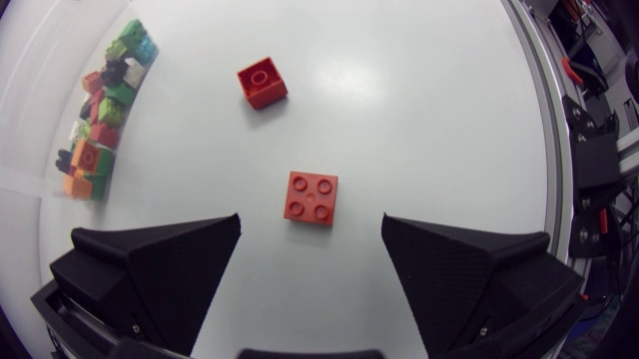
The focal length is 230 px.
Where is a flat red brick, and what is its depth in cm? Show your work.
Pixel: (311, 197)
Endpoints: (307, 222), (313, 173)
Size in the image = sqrt((313 - 307)^2 + (222 - 173)^2) = 49 px
Physical size ≈ 3.1 cm
Distance = focal length * physical size / size in the image = 230 * 3.1 / 49 = 14.6 cm
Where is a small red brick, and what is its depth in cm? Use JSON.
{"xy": [262, 82], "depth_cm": 16.8}
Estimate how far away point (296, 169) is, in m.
0.169
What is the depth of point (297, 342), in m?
0.133
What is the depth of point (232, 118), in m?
0.188
